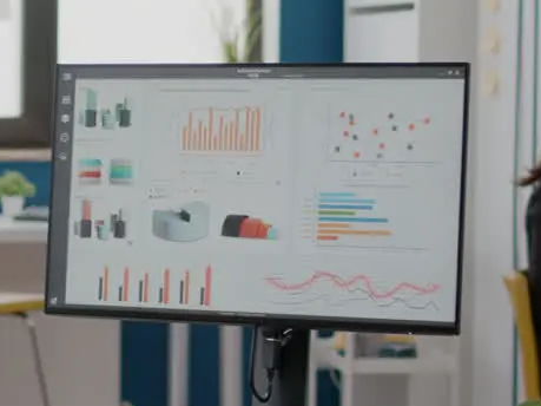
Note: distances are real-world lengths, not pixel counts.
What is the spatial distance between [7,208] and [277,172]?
3.24 metres

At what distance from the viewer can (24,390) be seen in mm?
5328

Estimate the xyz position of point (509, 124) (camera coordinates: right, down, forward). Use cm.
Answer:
(64, -21, 490)

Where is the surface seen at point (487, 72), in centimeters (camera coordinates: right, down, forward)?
(60, -36, 503)

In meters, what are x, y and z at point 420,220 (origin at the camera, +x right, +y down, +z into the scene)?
(0.16, 0.02, 1.97)

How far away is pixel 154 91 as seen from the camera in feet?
6.74

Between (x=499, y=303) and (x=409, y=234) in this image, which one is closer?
(x=409, y=234)

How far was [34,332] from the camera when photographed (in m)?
4.96

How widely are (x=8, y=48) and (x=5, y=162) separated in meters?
0.37

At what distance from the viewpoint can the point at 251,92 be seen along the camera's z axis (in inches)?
79.8

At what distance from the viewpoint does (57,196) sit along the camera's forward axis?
2.08 metres

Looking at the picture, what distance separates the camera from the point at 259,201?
2.02 metres

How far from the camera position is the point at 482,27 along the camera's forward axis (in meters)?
5.05

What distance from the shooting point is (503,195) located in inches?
195

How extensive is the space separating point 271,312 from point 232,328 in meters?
3.46

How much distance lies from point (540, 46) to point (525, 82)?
12 cm

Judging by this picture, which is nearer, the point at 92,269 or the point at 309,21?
the point at 92,269

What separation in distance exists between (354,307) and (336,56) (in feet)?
12.2

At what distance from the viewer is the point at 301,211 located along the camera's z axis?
2009 mm

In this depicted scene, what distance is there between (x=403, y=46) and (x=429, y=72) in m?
3.19
